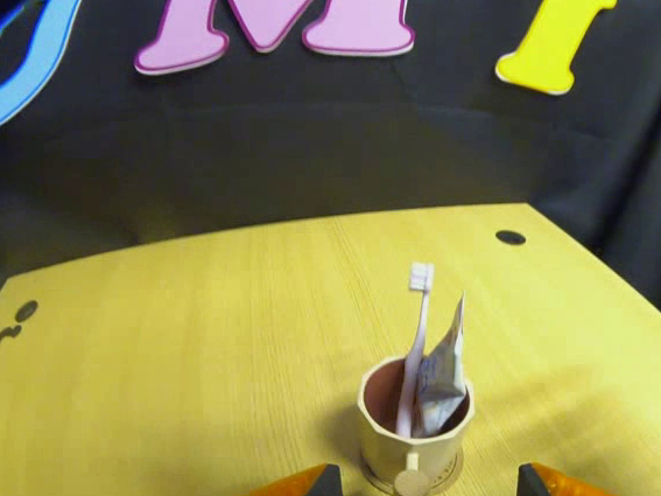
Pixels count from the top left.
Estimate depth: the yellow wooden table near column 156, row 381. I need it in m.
about 0.359 m
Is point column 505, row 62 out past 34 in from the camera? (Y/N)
N
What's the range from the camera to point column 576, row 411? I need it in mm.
about 270 mm
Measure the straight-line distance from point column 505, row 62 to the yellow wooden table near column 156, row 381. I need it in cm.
about 65.4 cm
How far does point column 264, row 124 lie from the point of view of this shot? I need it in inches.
about 19.4 in
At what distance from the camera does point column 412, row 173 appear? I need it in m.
about 0.606 m
